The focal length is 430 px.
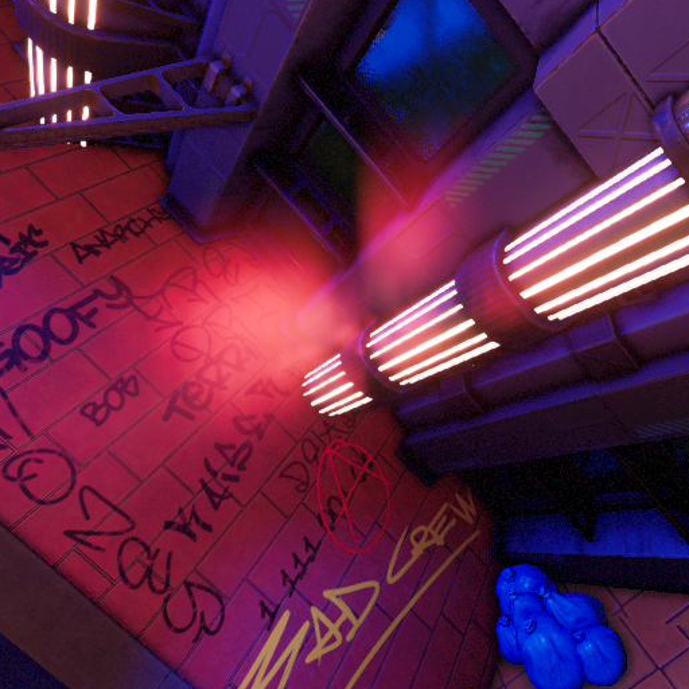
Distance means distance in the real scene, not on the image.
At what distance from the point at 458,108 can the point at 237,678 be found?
5851 mm

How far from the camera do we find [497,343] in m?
3.62

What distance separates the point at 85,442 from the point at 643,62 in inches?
212

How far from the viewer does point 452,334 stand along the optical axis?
3.69m

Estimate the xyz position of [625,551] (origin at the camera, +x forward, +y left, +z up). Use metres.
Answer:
(5.09, -3.40, -2.50)

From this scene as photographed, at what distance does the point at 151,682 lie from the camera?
3938mm

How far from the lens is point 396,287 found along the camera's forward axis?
449cm

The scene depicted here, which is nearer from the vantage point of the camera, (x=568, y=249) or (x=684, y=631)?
(x=568, y=249)

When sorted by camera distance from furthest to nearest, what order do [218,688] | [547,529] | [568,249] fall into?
[547,529] > [218,688] > [568,249]

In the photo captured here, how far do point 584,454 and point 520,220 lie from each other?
357 centimetres

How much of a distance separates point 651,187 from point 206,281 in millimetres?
4869

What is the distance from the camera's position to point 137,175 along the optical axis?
5.71 meters

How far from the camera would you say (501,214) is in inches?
134

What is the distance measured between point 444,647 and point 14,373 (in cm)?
597

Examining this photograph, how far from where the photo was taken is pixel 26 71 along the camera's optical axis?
5.42 meters

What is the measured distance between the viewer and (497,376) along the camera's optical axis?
16.0ft

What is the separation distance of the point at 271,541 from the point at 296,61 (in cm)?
489

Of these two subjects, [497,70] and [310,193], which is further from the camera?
[310,193]

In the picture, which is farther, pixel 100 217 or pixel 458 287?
pixel 100 217

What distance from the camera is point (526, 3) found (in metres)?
2.84

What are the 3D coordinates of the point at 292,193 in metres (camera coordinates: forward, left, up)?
(4.84, 0.57, 1.70)

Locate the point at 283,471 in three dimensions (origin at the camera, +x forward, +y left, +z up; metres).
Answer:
(5.35, 0.74, -1.55)

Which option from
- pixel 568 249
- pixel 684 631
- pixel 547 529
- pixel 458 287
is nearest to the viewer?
pixel 568 249
